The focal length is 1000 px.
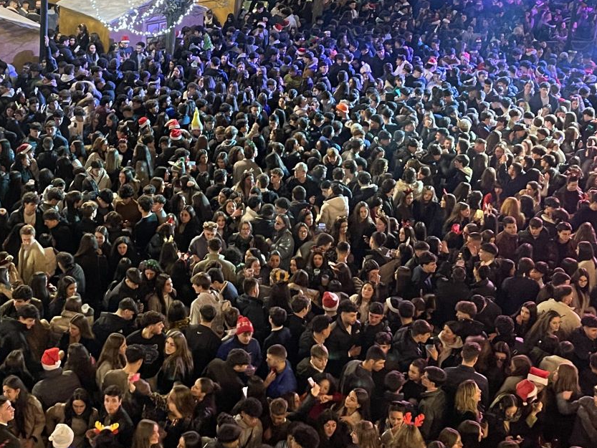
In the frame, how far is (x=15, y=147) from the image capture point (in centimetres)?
1217

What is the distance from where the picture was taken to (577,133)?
44.9 ft

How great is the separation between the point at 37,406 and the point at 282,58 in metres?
10.2

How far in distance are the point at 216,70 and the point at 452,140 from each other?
13.1 ft

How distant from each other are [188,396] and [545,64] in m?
12.6

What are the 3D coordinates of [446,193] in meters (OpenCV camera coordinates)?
(1.65, -0.35, 11.51)

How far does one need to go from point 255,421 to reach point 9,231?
13.8ft

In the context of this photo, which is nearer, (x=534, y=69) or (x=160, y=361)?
(x=160, y=361)

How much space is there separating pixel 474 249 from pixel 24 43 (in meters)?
10.3

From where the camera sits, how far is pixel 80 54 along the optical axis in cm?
1625

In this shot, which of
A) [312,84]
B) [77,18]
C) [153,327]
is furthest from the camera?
[77,18]

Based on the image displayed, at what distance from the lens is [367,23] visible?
20.0 m

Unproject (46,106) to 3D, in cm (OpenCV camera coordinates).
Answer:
(-340, -157, 1323)

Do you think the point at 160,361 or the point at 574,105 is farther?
the point at 574,105

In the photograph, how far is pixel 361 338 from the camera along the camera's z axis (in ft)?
27.9

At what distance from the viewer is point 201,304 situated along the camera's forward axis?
27.3 ft

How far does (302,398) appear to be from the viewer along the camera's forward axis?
751cm

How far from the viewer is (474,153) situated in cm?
1279

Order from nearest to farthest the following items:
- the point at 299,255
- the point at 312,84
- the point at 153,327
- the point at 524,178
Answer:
1. the point at 153,327
2. the point at 299,255
3. the point at 524,178
4. the point at 312,84

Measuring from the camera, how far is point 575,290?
30.7 feet

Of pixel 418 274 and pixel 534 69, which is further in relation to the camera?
pixel 534 69

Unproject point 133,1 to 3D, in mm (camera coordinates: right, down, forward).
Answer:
(-3280, -4421, 19518)

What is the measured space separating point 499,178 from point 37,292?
20.2 ft
